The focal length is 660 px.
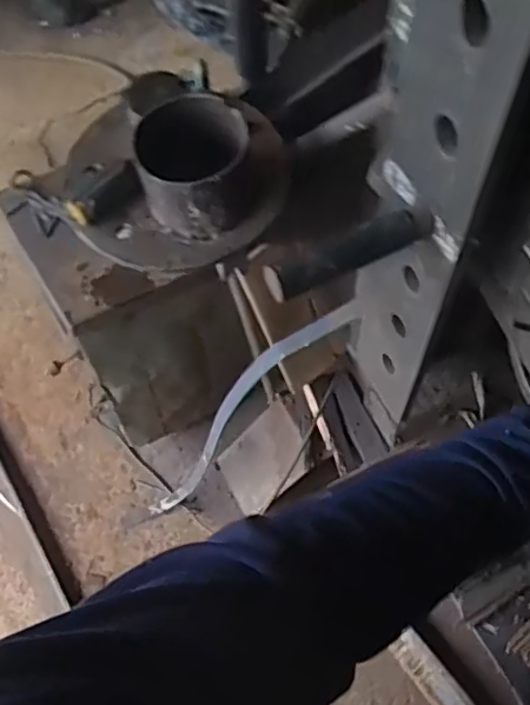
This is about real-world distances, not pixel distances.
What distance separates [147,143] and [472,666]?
1.09 meters

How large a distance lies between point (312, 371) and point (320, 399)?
0.06 metres

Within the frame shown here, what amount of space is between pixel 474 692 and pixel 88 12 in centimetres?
214.2

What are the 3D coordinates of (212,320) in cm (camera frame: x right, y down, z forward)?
(-9.5, -5.0, 126.0)

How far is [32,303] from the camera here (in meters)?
1.76

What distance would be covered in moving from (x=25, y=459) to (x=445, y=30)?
1.34 meters

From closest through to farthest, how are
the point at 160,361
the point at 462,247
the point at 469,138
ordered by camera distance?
the point at 469,138 < the point at 462,247 < the point at 160,361

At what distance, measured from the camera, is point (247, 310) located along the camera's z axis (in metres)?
1.09

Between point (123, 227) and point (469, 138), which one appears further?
point (123, 227)

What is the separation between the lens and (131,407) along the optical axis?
1329 millimetres

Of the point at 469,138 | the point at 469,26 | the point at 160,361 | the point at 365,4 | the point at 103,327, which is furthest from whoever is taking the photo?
the point at 160,361

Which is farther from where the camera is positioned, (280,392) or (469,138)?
(280,392)

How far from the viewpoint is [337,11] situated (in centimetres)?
90.6

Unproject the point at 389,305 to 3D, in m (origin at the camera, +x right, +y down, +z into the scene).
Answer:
(0.150, -0.051, 0.803)

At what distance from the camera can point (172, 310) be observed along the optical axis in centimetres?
117.9

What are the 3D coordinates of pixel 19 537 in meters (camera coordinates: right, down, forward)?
(-0.552, 0.424, 1.484)

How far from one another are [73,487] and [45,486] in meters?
0.08

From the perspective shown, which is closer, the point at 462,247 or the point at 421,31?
the point at 421,31

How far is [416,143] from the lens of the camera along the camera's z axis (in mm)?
593

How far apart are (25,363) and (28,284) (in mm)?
220

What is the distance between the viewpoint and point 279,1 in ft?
2.99

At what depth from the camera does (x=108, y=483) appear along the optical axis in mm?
1498

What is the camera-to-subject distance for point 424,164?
600 millimetres
